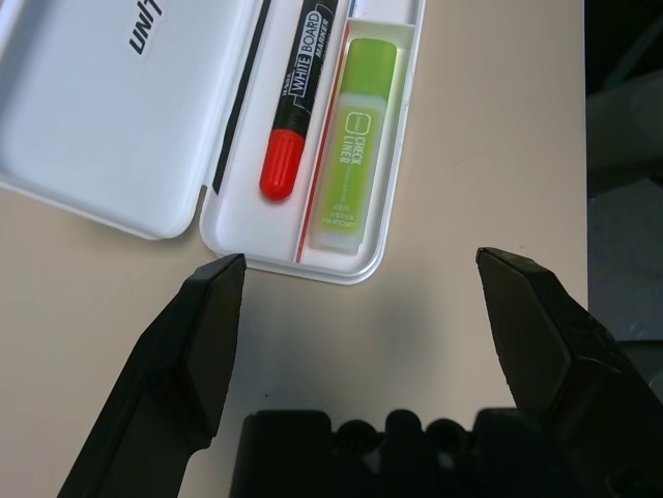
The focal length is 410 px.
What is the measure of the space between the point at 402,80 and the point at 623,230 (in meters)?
1.04

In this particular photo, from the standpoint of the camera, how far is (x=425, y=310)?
188 millimetres

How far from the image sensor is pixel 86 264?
196 mm

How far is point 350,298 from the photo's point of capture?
19.1 cm

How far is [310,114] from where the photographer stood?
205mm

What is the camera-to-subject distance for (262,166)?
20.4cm

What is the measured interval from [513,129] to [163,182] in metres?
0.17

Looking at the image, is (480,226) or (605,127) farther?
(605,127)

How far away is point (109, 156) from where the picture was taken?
6.20 inches

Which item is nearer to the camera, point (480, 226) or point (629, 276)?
point (480, 226)

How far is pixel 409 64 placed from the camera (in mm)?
216

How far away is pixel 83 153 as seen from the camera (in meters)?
0.15

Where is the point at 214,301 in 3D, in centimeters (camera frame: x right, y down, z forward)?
(-2.8, 1.2, 9.9)

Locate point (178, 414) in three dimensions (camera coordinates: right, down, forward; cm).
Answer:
(-3.1, 3.3, 8.2)

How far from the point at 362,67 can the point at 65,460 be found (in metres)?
0.23

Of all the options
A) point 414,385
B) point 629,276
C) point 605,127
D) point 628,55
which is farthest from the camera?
point 629,276

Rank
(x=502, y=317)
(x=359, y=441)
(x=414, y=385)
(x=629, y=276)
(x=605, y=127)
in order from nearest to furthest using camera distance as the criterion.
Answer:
1. (x=359, y=441)
2. (x=502, y=317)
3. (x=414, y=385)
4. (x=605, y=127)
5. (x=629, y=276)

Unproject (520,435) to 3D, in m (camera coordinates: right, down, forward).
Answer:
(0.028, 0.028, 0.061)

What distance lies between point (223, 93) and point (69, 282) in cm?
11.9

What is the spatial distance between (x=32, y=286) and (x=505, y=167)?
0.24m

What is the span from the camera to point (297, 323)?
189 mm

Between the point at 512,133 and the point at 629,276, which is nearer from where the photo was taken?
the point at 512,133

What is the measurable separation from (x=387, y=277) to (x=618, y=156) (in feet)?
0.97
